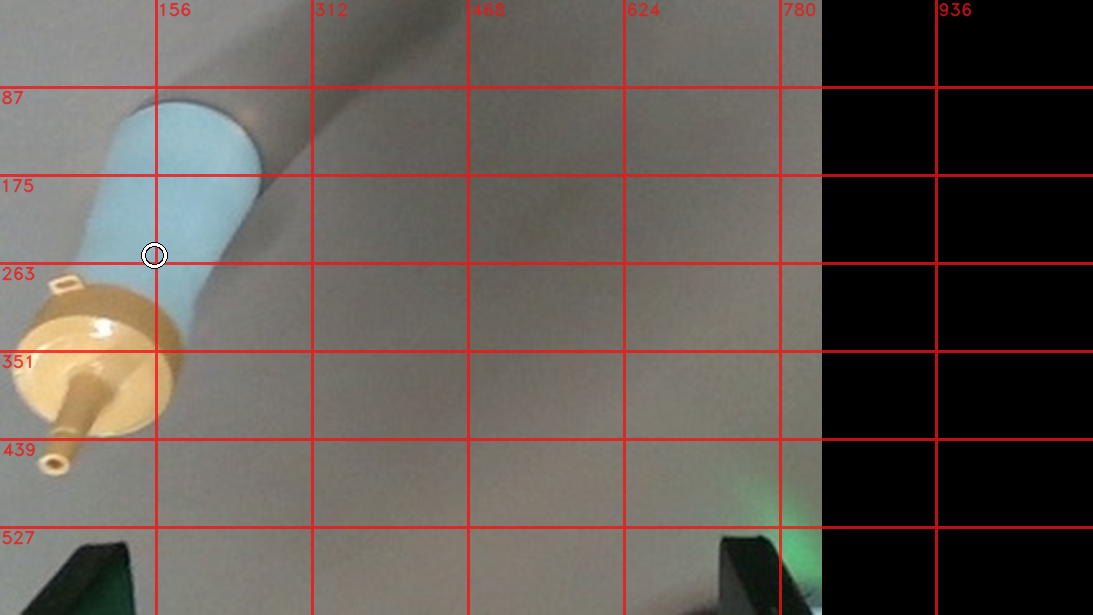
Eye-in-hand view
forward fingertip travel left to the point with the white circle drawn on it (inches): 8.3
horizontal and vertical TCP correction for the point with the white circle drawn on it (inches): left 4.5 and up 0.5
